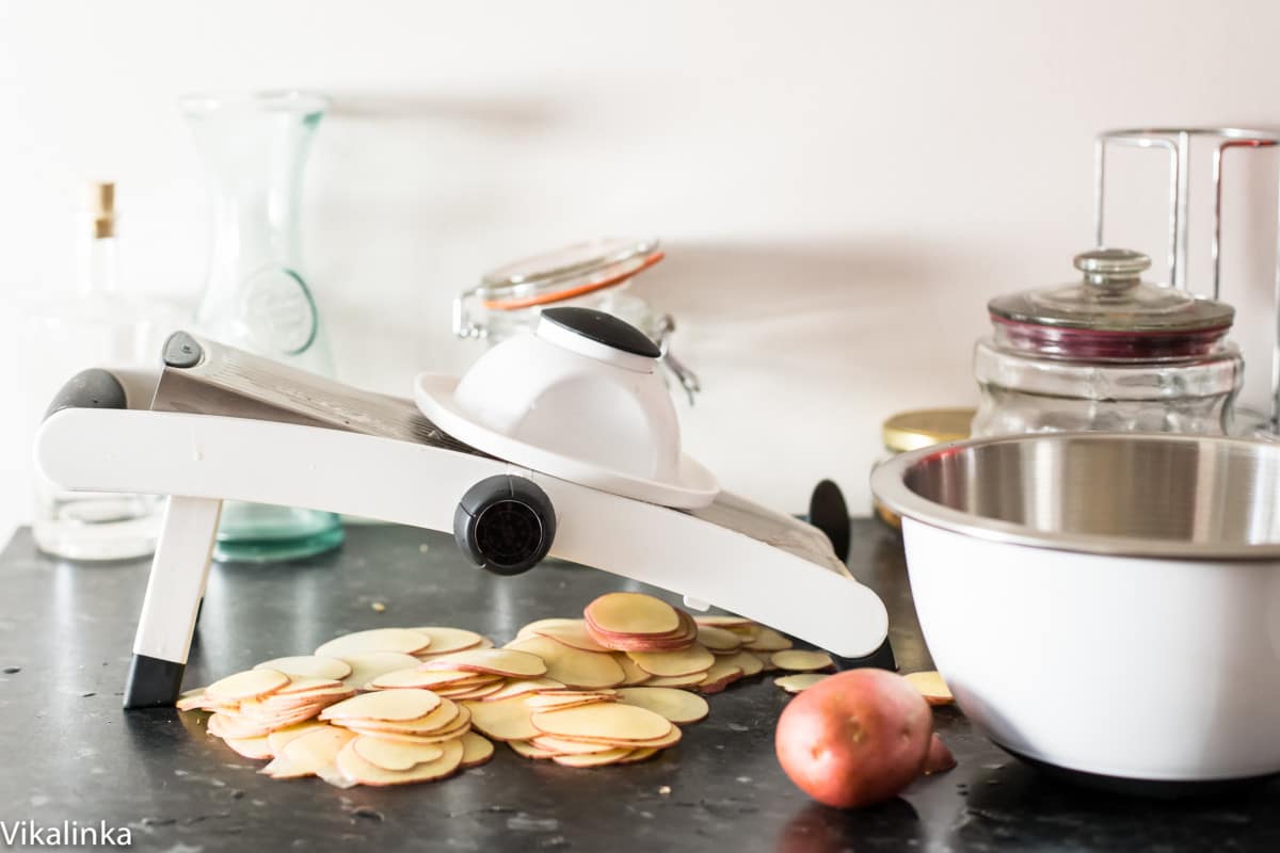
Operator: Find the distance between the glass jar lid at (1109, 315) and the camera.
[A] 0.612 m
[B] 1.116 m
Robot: B
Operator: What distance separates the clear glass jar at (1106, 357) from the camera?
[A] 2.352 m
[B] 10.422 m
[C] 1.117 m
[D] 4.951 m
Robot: C
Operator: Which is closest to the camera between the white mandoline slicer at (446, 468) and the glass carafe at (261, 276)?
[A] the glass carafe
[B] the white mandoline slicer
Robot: B
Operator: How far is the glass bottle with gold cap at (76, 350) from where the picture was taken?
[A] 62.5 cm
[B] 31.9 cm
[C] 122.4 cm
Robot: C
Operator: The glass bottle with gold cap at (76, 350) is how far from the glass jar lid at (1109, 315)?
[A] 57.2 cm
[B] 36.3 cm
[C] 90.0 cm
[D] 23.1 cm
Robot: A
